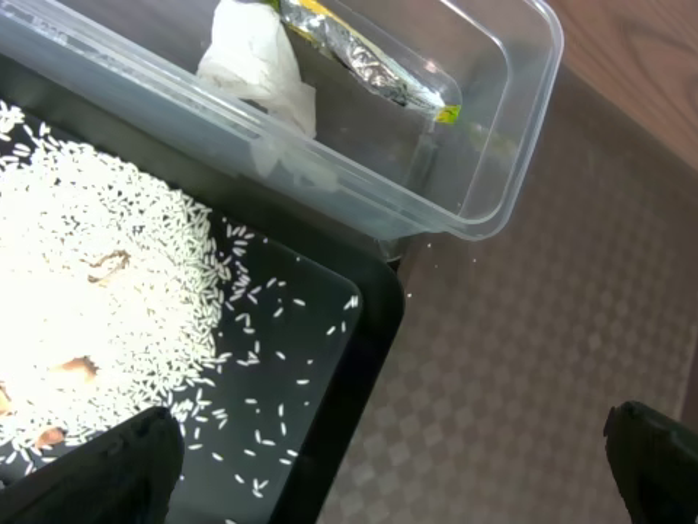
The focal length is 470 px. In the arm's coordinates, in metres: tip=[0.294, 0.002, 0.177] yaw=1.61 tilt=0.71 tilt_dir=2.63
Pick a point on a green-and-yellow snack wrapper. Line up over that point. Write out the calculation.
Green-and-yellow snack wrapper: pixel (365, 58)
Where the gripper would land: (251, 361)
Gap right in the picture ≈ 0.045 m
Gap up in the picture ≈ 0.165 m
Picture right, in the arm's axes = (cos(yaw), sin(yaw)) = (cos(1.61), sin(1.61)) = (-0.039, 0.999)
Picture up, in the arm's axes = (-sin(yaw), cos(yaw)) = (-0.999, -0.039)
Move = gap right * picture right + gap up * picture up = 0.045 * (-0.039, 0.999) + 0.165 * (-0.999, -0.039) = (-0.167, 0.039) m
New position = tip + move = (0.294, 0.002) + (-0.167, 0.039) = (0.127, 0.041) m
Distance to move = sqrt((-0.167)^2 + 0.039^2) = 0.171 m
Lined up before moving (within 0.02 m)? 0.171 >= 0.02, so no
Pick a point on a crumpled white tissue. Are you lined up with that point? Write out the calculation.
Crumpled white tissue: pixel (261, 66)
Where the gripper would land: (251, 361)
Gap right in the picture ≈ -0.008 m, ignoring height (the point only appears right of the landing spot because of the viewpoint)
Gap up in the picture ≈ 0.156 m
Picture right, in the arm's axes = (cos(yaw), sin(yaw)) = (cos(1.61), sin(1.61)) = (-0.039, 0.999)
Picture up, in the arm's axes = (-sin(yaw), cos(yaw)) = (-0.999, -0.039)
Move = gap right * picture right + gap up * picture up = -0.008 * (-0.039, 0.999) + 0.156 * (-0.999, -0.039) = (-0.156, -0.014) m
New position = tip + move = (0.294, 0.002) + (-0.156, -0.014) = (0.138, -0.012) m
Distance to move = sqrt((-0.156)^2 + (-0.014)^2) = 0.157 m
Lined up (within 0.02 m)? 0.157 >= 0.02, so no
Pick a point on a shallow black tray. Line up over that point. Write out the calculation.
Shallow black tray: pixel (320, 370)
Where the gripper would land: (251, 361)
Gap right in the picture ≈ 0.039 m
Gap up in the picture ≈ -0.006 m
Picture right, in the arm's axes = (cos(yaw), sin(yaw)) = (cos(1.61), sin(1.61)) = (-0.039, 0.999)
Picture up, in the arm's axes = (-sin(yaw), cos(yaw)) = (-0.999, -0.039)
Move = gap right * picture right + gap up * picture up = 0.039 * (-0.039, 0.999) + (-0.006) * (-0.999, -0.039) = (0.004, 0.039) m
New position = tip + move = (0.294, 0.002) + (0.004, 0.039) = (0.298, 0.041) m
Distance to move = sqrt(0.004^2 + 0.039^2) = 0.039 m
Lined up before moving (within 0.02 m)? 0.039 >= 0.02, so no
